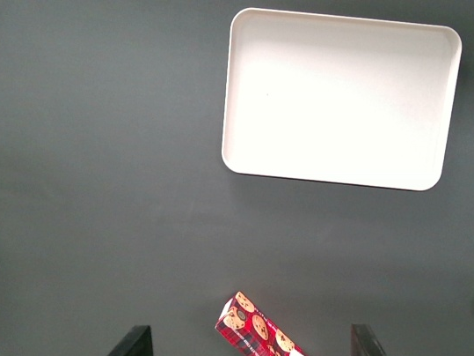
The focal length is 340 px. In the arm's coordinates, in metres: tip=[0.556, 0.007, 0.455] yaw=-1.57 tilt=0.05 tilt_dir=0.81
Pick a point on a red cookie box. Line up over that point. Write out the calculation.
Red cookie box: at (249, 330)
Where the gripper would land: (274, 212)
Gap right in the image: about -0.043 m
Gap up in the image: about -0.187 m
Image right, in the arm's axes = (cos(yaw), sin(yaw)) = (cos(-1.57), sin(-1.57)) = (0.001, -1.000)
Image up, in the arm's axes = (-sin(yaw), cos(yaw)) = (1.000, 0.001)
Move = gap right * image right + gap up * image up = -0.043 * (0.001, -1.000) + (-0.187) * (1.000, 0.001) = (-0.187, 0.043) m
Goal = tip + move = (0.556, 0.007) + (-0.187, 0.043) = (0.369, 0.050) m
Length of the move = sqrt((-0.187)^2 + 0.043^2) = 0.192 m
Lined up already (within 0.02 m)? 0.192 >= 0.02, so no
